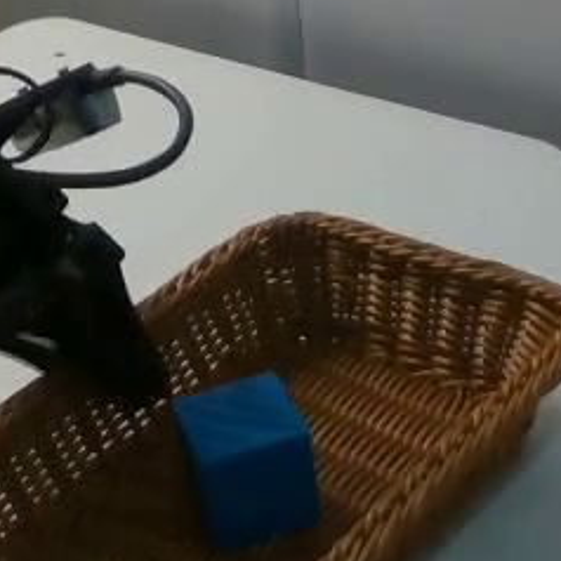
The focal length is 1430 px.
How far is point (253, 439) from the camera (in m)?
0.61
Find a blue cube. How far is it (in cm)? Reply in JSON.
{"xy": [246, 434], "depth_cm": 61.1}
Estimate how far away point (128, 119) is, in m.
1.03
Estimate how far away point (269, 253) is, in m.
0.75
